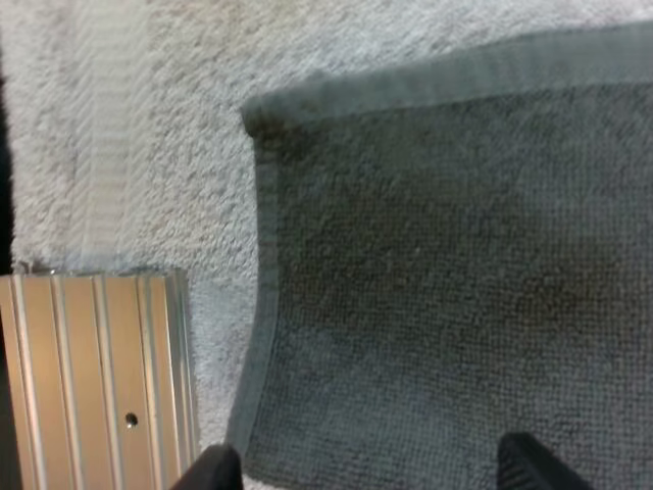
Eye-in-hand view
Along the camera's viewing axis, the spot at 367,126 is 8.3 inches out.
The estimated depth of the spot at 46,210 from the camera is 10.4 inches.
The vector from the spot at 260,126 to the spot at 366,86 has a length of 1.6 inches.
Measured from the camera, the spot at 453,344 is 8.3 inches away.
